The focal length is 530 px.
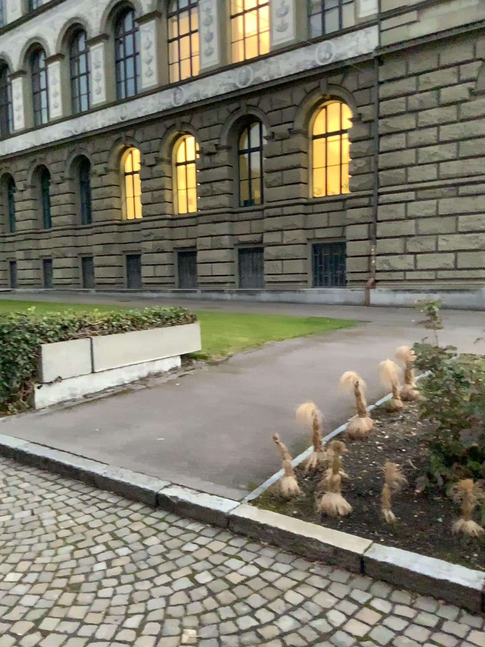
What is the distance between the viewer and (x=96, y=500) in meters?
3.62

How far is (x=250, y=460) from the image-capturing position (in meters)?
4.00

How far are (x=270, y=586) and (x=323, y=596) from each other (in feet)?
0.85

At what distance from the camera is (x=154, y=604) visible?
8.13 feet

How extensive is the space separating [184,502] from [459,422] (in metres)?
1.77

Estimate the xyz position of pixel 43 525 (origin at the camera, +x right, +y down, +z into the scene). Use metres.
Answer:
(-1.22, 1.28, 3.28)

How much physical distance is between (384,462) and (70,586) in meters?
1.99

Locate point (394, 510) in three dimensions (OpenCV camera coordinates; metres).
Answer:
(0.86, 1.10, 3.03)

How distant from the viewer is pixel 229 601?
8.13 ft

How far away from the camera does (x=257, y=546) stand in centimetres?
294

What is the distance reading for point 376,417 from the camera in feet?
14.5

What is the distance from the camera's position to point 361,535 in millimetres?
2834

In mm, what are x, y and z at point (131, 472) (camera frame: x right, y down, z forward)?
(-787, 1117, 3822)

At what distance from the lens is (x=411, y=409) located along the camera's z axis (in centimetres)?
432

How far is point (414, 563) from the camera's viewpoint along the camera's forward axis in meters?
2.56
